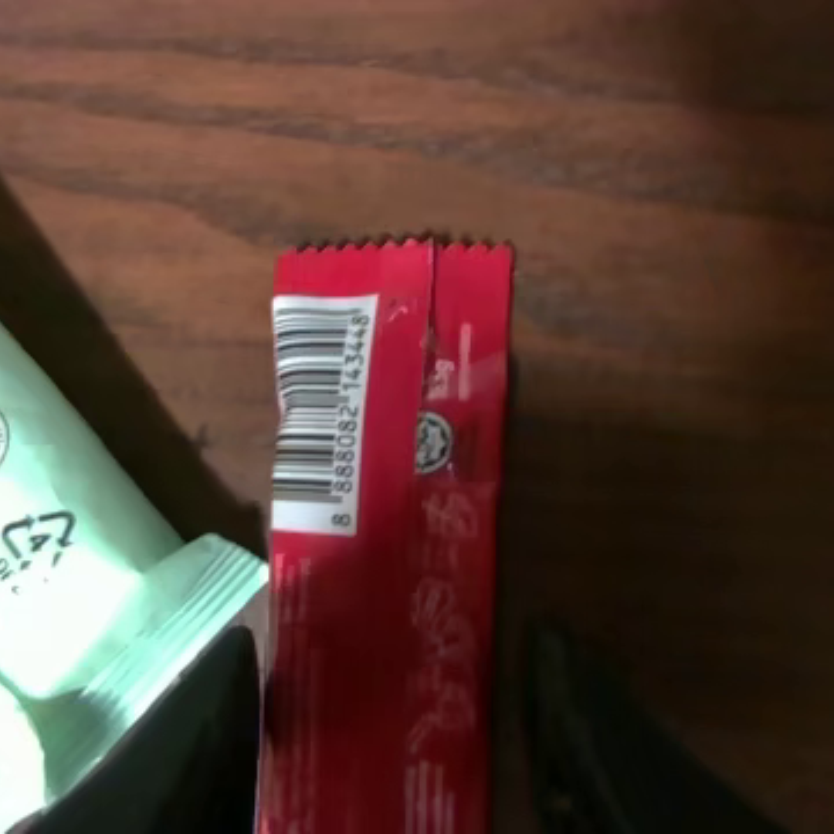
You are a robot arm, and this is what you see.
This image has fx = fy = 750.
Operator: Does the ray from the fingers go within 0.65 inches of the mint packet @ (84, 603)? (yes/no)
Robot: No
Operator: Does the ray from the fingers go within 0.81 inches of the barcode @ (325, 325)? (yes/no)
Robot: No
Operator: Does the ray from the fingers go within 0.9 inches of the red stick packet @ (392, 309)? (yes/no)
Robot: No
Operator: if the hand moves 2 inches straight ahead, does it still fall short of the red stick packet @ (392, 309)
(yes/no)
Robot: No
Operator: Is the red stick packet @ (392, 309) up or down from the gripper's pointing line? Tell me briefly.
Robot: Go up.
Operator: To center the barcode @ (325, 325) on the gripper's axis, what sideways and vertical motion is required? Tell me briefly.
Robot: You'd move 0.3 inches to the left and 1.5 inches up.
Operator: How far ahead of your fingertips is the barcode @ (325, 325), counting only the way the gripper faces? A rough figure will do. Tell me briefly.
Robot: Around 1 inch forward.
